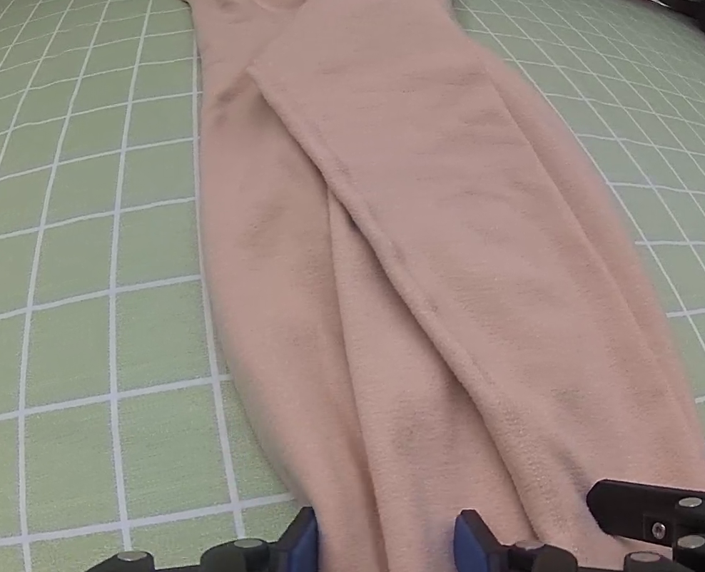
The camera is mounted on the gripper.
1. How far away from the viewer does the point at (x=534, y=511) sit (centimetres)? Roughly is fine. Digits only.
15
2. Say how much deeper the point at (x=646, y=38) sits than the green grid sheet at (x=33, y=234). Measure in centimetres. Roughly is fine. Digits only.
29
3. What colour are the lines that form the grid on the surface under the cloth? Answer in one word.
White
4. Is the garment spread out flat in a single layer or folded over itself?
The garment is folded over itself.
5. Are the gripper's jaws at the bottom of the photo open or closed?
They are open.
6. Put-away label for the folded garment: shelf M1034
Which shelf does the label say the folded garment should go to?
The label says it should go to shelf M1034.
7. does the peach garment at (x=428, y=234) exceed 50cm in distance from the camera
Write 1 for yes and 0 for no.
0
